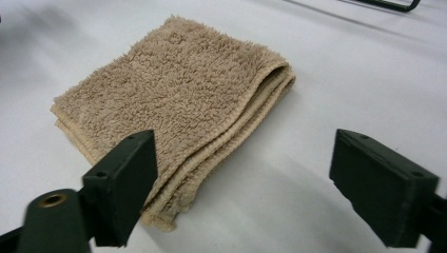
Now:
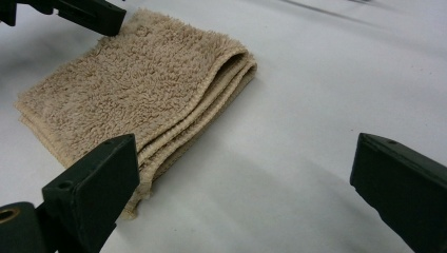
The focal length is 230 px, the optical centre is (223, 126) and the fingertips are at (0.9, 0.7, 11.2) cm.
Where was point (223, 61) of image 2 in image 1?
[265, 74]
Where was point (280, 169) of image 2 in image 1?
[318, 184]
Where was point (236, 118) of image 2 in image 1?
[274, 131]
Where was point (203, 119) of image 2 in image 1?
[244, 132]
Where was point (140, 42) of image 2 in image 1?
[175, 50]
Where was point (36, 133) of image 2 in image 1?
[72, 139]
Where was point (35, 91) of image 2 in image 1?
[71, 96]
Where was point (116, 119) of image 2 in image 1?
[154, 128]
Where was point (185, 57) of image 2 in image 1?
[222, 67]
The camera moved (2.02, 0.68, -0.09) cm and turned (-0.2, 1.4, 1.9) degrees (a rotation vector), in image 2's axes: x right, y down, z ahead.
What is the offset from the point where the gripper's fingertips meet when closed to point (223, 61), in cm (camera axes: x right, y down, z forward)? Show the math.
Match in image 1: (265, 74)
Lens distortion: small
With the camera's turn undone = (265, 74) rotated by (0.2, -1.4, -1.9) degrees = (257, 72)
Parallax in x = 257 - 223 = 34 px
Pixels from centre = 257 - 223 = 34 px
Depth = (focal length · move right - pixels from centre · move ahead) / parallax = (230 · 2.02 - 34 · (-0.09)) / 34 = (464.6 - (-3.06)) / 34 = 467.66 / 34 = 13.8 cm
Right of the camera = (x - centre x) · depth / focal length = (223 - 223) · 13.8 / 230 = 0.0 cm
Down from the camera = (y - centre y) · depth / focal length = (61 - 126) · 13.8 / 230 = -3.9 cm
Offset = (right, down, depth) - fingertips = (0.0, -3.9, 13.8) - (0.9, 0.7, 11.2) = (-0.9, -4.6, 2.6) cm
Between the fingers? no
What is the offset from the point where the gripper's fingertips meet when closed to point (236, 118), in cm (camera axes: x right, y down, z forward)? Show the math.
Match in image 1: (274, 131)
Lens distortion: small
With the camera's turn undone = (274, 131) rotated by (0.2, -1.4, -1.9) degrees = (268, 129)
Parallax in x = 268 - 236 = 32 px
Pixels from centre = 268 - 223 = 45 px
Depth = (focal length · move right - pixels from centre · move ahead) / parallax = (230 · 2.02 - 45 · (-0.09)) / 32 = (464.6 - (-4.05)) / 32 = 468.65 / 32 = 14.6 cm
Right of the camera = (x - centre x) · depth / focal length = (236 - 223) · 14.6 / 230 = 0.8 cm
Down from the camera = (y - centre y) · depth / focal length = (118 - 126) · 14.6 / 230 = -0.5 cm
Offset = (right, down, depth) - fingertips = (0.8, -0.5, 14.6) - (0.9, 0.7, 11.2) = (-0.1, -1.2, 3.4) cm
Between the fingers? no
